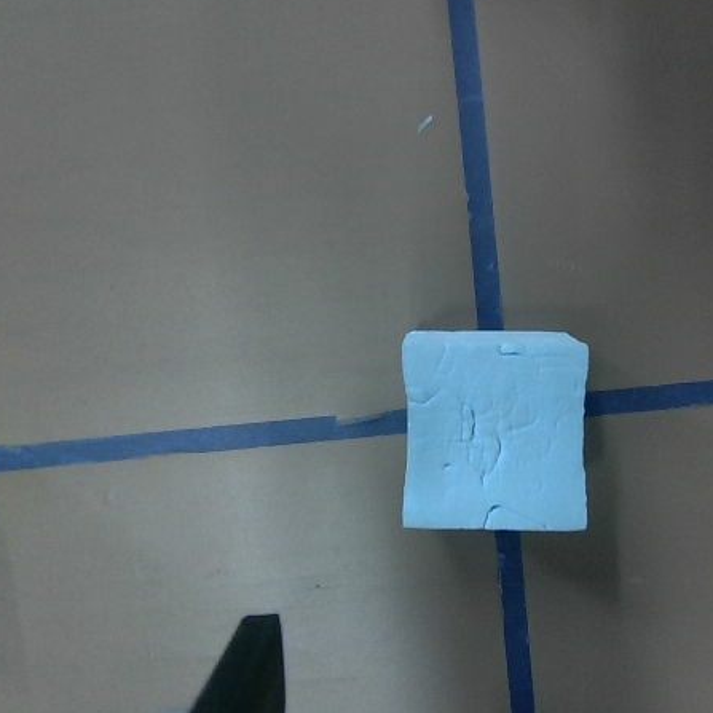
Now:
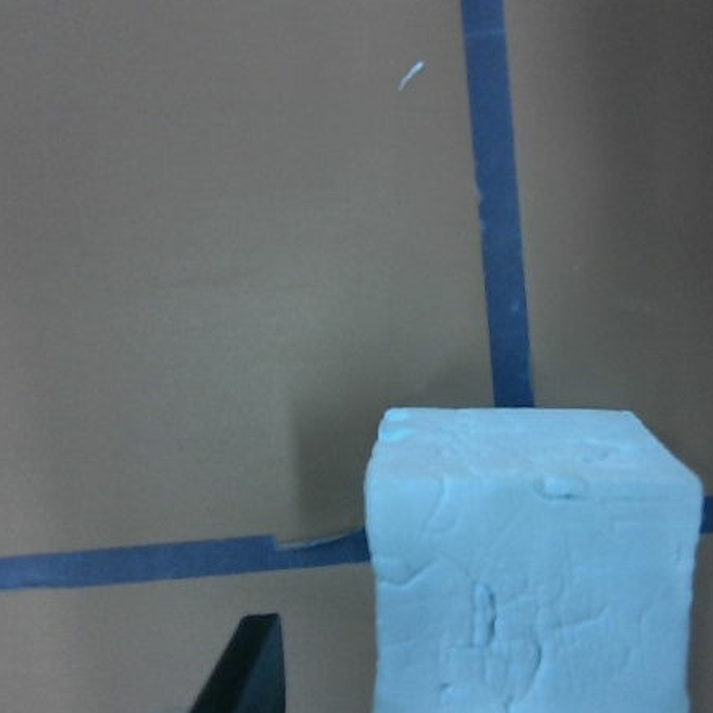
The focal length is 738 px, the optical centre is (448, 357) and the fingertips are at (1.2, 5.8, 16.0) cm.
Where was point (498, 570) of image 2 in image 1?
[476, 395]
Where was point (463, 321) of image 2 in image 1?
[457, 277]
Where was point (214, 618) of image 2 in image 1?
[293, 472]
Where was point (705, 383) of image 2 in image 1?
[613, 314]
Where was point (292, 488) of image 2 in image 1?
[349, 387]
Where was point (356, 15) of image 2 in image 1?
[389, 85]
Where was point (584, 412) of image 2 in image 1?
[535, 333]
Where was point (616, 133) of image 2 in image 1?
[557, 155]
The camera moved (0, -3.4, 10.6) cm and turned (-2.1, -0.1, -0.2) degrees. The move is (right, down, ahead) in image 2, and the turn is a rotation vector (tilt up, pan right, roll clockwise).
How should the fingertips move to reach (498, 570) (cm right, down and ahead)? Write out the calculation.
Same point in image 1: (476, 395)
Lens distortion: small
Corrected for the turn = (476, 395) rotated by (2.1, 0.1, 0.2) degrees = (477, 368)
Disparity in y = 368 - 570 = -202 px
Pixels from centre = 368 - 357 = 11 px
Depth = (focal length * move down - pixels from centre * move ahead) / disparity = (738 * (-3.4) - 11 * 10.6) / (-202) = (-2509.2 - 116.6) / (-202) = -2625.8 / (-202) = 13.0 cm
Right of the camera = (x - centre x) * depth / focal length = (498 - 448) * 13.0 / 738 = 0.9 cm
Down from the camera = (y - centre y) * depth / focal length = (570 - 357) * 13.0 / 738 = 3.8 cm
Offset = (right, down, depth) - fingertips = (0.9, 3.8, 13.0) - (1.2, 5.8, 16.0) = (-0.3, -2.0, -3.0) cm
If I closed now, would that point be between the fingertips? no
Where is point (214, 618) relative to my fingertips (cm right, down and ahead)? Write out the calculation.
Same point in image 1: (293, 472)
Lens distortion: small
Corrected for the turn = (293, 472) rotated by (2.1, 0.1, 0.2) degrees = (295, 444)
Disparity in y = 444 - 618 = -174 px
Pixels from centre = 444 - 357 = 87 px
Depth = (focal length * move down - pixels from centre * move ahead) / disparity = (738 * (-3.4) - 87 * 10.6) / (-174) = (-2509.2 - 922.2) / (-174) = -3431.4 / (-174) = 19.7 cm
Right of the camera = (x - centre x) * depth / focal length = (214 - 448) * 19.7 / 738 = -6.2 cm
Down from the camera = (y - centre y) * depth / focal length = (618 - 357) * 19.7 / 738 = 7.0 cm
Offset = (right, down, depth) - fingertips = (-6.2, 7.0, 19.7) - (1.2, 5.8, 16.0) = (-7.4, 1.2, 3.7) cm
If I closed now, would that point be between the fingertips? no
